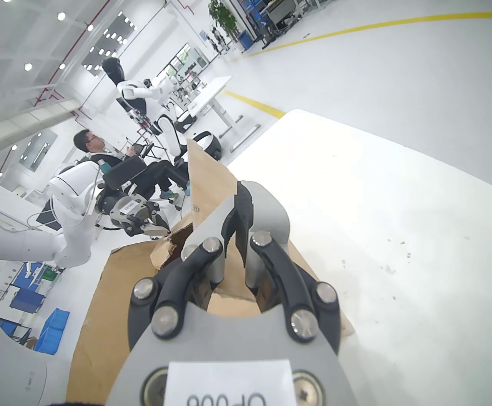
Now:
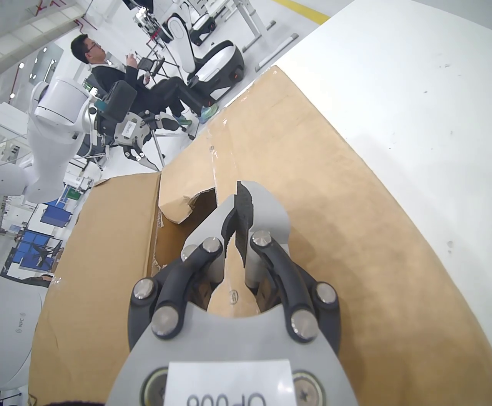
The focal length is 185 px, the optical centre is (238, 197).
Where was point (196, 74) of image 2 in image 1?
[182, 156]
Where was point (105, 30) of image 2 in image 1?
[99, 120]
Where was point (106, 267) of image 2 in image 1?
[127, 308]
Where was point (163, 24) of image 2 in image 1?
[154, 122]
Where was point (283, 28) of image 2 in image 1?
[248, 121]
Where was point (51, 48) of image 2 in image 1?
[46, 133]
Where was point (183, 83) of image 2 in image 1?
[171, 164]
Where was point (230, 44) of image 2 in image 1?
[209, 133]
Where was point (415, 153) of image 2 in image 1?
[319, 211]
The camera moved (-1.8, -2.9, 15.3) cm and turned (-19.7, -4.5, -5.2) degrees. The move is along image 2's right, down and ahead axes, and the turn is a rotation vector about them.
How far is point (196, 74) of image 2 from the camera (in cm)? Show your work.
Match in image 1: (182, 156)
Lens distortion: small
Corrected for the turn = (182, 156) rotated by (19.7, 4.5, 5.2) degrees = (198, 77)
Shift in y = 77 - 74 = 3 px, too small to triangulate
Depth ≈ 183.6 cm
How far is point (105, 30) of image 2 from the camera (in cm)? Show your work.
Match in image 1: (99, 120)
Lens distortion: too large to triangulate
Depth ≈ 516.0 cm
